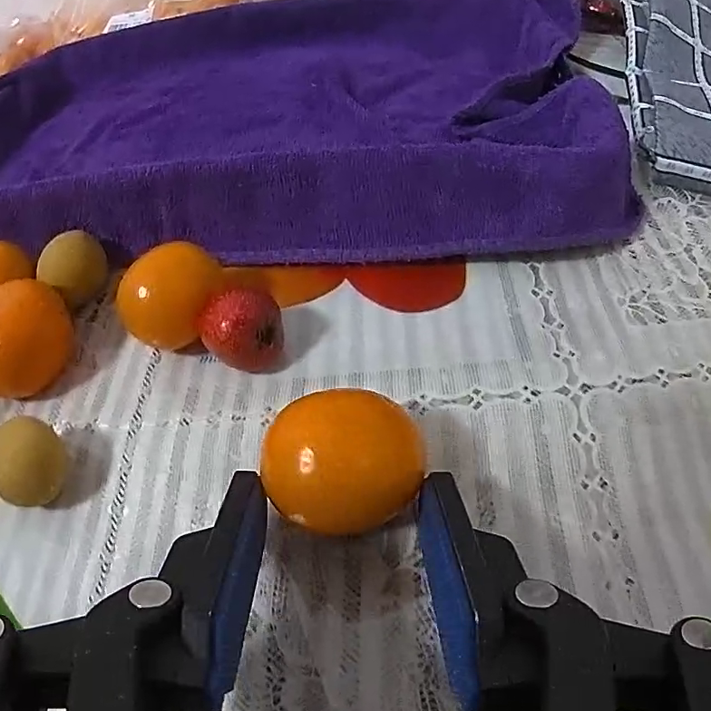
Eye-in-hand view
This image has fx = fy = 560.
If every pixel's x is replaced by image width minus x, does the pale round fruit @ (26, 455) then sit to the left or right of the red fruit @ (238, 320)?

right

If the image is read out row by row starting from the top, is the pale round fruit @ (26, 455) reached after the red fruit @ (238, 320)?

yes

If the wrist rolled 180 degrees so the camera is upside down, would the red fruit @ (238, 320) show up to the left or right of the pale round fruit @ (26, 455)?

left

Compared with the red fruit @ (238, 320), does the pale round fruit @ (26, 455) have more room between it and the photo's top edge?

yes

